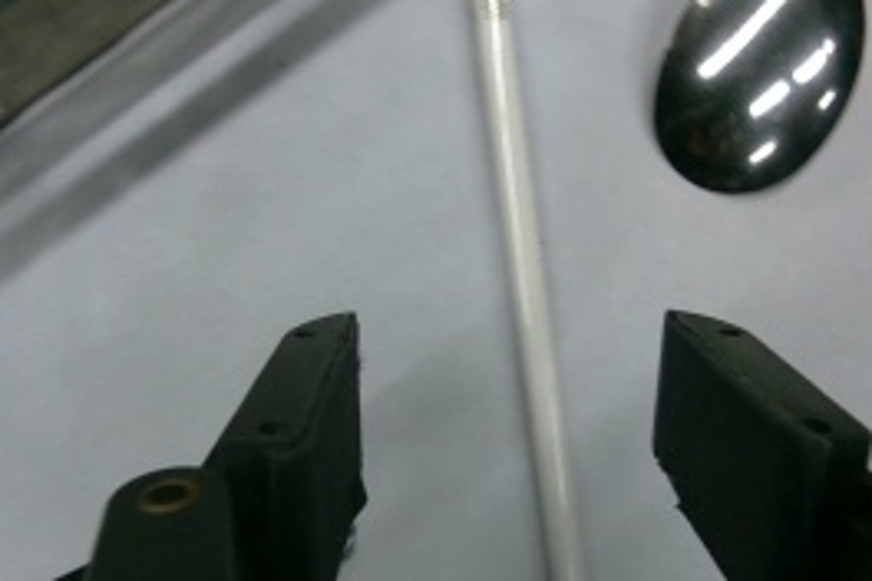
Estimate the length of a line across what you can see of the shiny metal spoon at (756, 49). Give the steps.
Physical size ~ 3.8 cm
Endpoints: (680, 17), (850, 90)
Apparent size = sqrt((850 - 680)**2 + (90 - 17)**2) = 185 px
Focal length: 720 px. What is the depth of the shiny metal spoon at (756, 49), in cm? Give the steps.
Distance from the camera = focal length * physical size / apparent size = 720 * 3.8 / 185 = 14.8 cm
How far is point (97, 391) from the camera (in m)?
0.14
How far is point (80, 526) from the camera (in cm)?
13.9
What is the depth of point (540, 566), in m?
0.14
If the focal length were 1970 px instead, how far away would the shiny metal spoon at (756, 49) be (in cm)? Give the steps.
Distance from the camera = focal length * physical size / apparent size = 1970 * 3.8 / 185 = 40.5 cm
